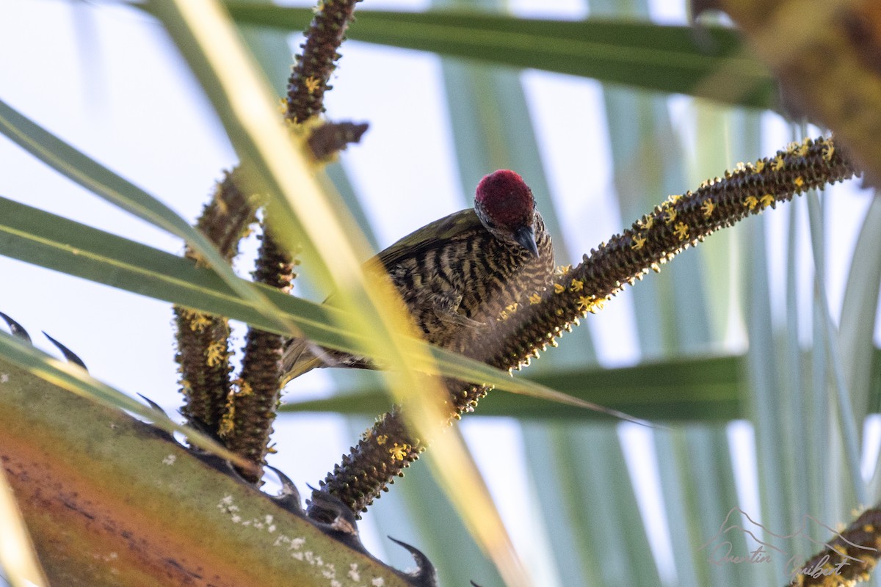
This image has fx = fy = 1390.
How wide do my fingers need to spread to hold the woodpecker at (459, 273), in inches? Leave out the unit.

2.1

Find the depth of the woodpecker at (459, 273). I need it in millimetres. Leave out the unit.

601

